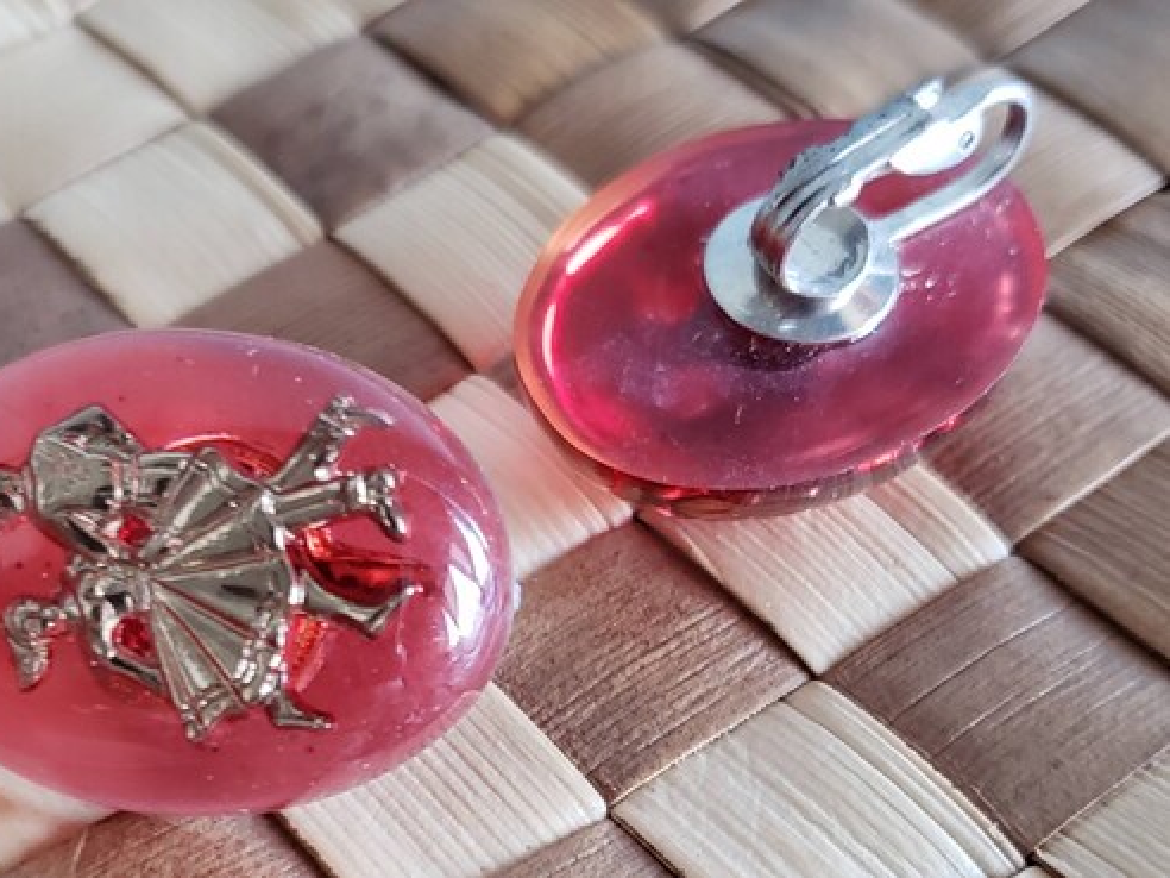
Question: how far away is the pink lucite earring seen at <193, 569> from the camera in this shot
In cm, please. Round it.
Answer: 10 cm

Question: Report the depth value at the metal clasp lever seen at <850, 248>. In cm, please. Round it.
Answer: 11 cm

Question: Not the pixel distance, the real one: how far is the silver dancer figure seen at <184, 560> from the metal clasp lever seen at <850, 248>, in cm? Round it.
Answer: 3 cm

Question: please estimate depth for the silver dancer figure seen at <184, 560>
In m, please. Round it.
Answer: 0.10 m

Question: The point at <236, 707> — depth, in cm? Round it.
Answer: 10 cm

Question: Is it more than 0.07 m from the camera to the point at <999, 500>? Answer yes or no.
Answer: yes

